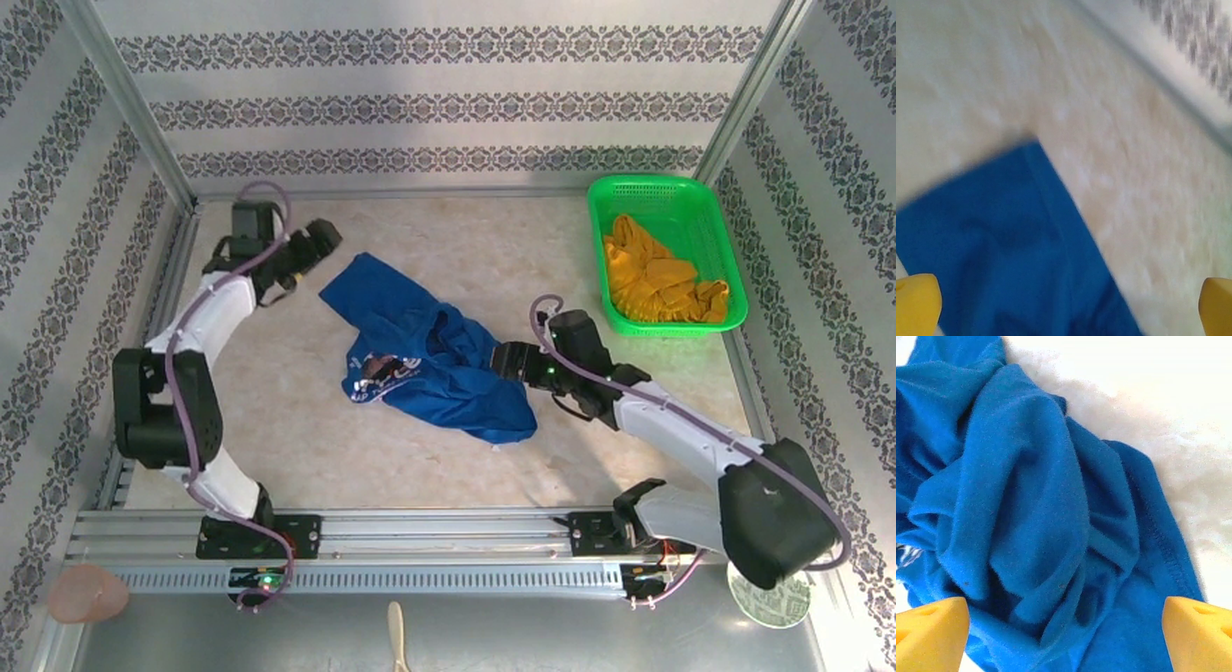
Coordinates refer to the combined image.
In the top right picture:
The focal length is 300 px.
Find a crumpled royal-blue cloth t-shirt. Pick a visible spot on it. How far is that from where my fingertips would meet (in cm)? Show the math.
Where the fingertips would meet: at (1069, 291), depth ~ 9.4 cm
Crumpled royal-blue cloth t-shirt: at (1012, 256), depth ~ 24.6 cm
Ahead = object depth - fingertip depth = 24.6 - 9.4 = 15.2 cm
Right of the fingertips ~ -4.6 cm
Down from the fingertips ~ 2.6 cm
Total distance = sqrt(ahead**2 + right**2 + down**2) = sqrt(15.2**2 + (-4.6)**2 + 2.6**2) = 16.1 cm
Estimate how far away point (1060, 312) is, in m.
0.259
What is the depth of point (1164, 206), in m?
0.407
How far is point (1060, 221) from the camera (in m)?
0.281
